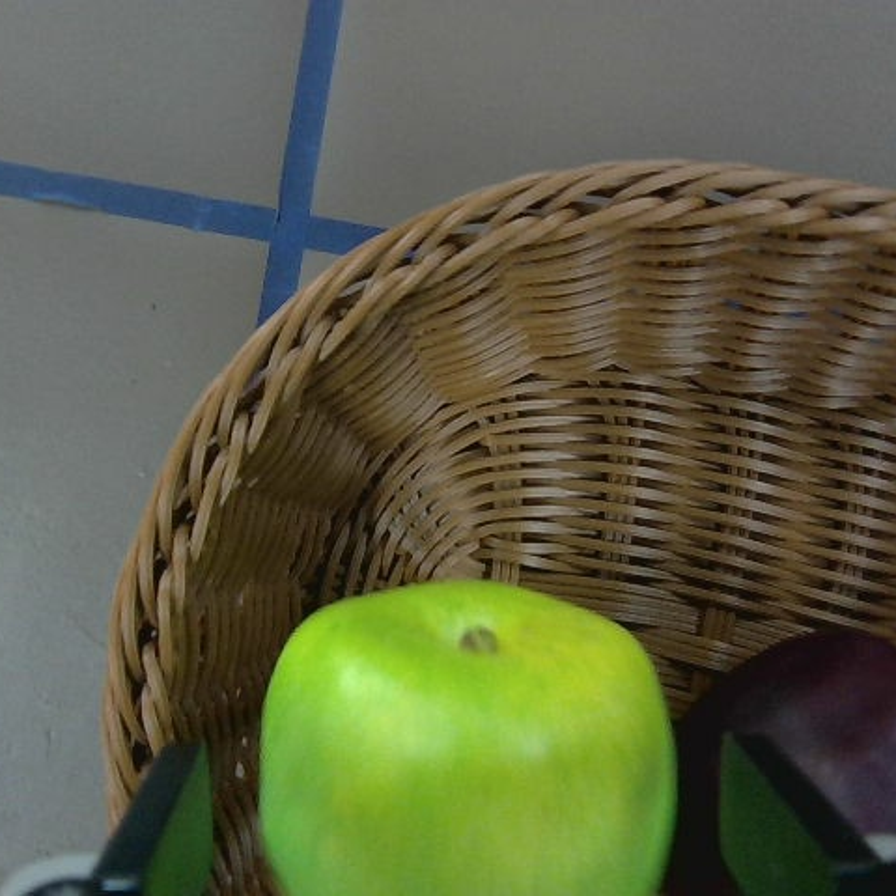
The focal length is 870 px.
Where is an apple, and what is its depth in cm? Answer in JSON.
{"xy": [469, 736], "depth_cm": 15.7}
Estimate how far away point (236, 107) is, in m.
0.254
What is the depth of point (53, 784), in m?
0.256
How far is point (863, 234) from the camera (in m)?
0.190
